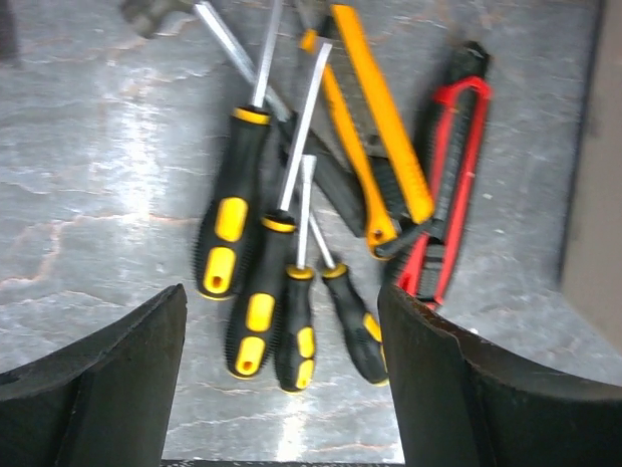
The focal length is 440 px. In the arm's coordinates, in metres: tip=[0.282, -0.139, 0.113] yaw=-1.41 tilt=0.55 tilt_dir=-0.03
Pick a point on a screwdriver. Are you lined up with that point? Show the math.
Screwdriver: pixel (227, 228)
Spot straight below the gripper: (265, 225)
Gap right in the image ~ -0.020 m
Gap up in the image ~ 0.001 m
Image right, in the arm's axes = (cos(yaw), sin(yaw)) = (cos(-1.41), sin(-1.41)) = (0.160, -0.987)
Image up, in the arm's axes = (-sin(yaw), cos(yaw)) = (0.987, 0.160)
Move = gap right * image right + gap up * image up = -0.020 * (0.160, -0.987) + 0.001 * (0.987, 0.160) = (-0.002, 0.020) m
Goal = tip + move = (0.282, -0.139) + (-0.002, 0.020) = (0.280, -0.119) m
Distance to move = sqrt((-0.002)**2 + 0.020**2) = 0.02010 m
Lined up (within 0.02 m)? 0.02010 >= 0.02, so no
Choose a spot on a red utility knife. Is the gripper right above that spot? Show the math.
Red utility knife: pixel (448, 136)
Spot straight below the gripper: (265, 225)
Gap right in the image ~ 0.096 m
Gap up in the image ~ 0.044 m
Image right, in the arm's axes = (cos(yaw), sin(yaw)) = (cos(-1.41), sin(-1.41)) = (0.160, -0.987)
Image up, in the arm's axes = (-sin(yaw), cos(yaw)) = (0.987, 0.160)
Move = gap right * image right + gap up * image up = 0.096 * (0.160, -0.987) + 0.044 * (0.987, 0.160) = (0.059, -0.088) m
Goal = tip + move = (0.282, -0.139) + (0.059, -0.088) = (0.341, -0.227) m
Distance to move = sqrt(0.059**2 + (-0.088)**2) = 0.106 m
Lined up (within 0.02 m)? 0.106 >= 0.02, so no
